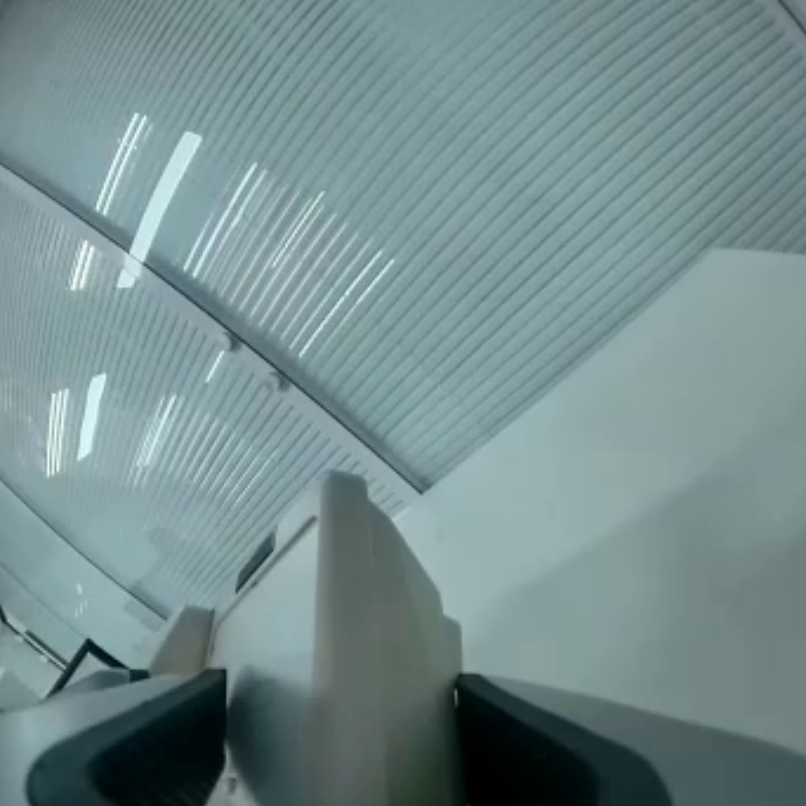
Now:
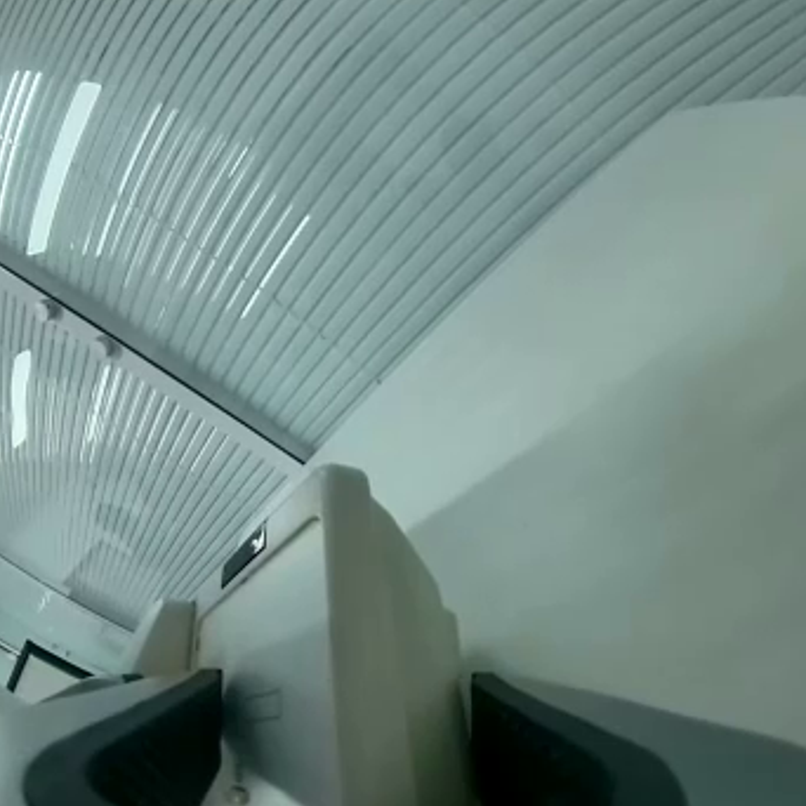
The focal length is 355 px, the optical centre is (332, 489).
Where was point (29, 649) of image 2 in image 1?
[87, 647]
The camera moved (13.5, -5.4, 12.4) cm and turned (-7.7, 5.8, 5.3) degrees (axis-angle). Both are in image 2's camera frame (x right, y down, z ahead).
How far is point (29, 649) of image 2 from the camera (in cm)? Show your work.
In image 1: (87, 647)
Lens distortion: too large to triangulate
Depth by eye: about 114.2 cm
